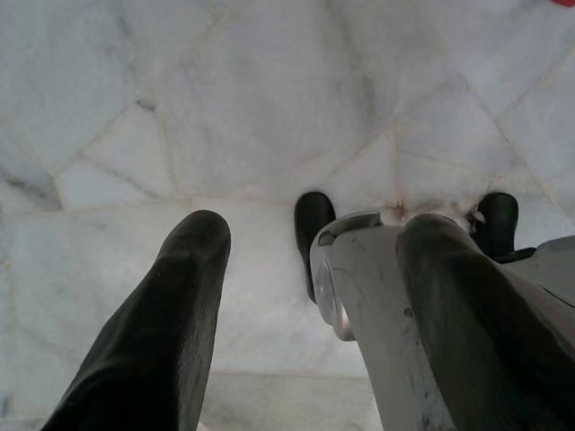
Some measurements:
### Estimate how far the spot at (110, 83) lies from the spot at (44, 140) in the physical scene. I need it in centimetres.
14.7 cm.

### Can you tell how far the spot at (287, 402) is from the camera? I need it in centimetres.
66.3 cm.

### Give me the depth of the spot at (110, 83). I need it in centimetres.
59.9 cm.

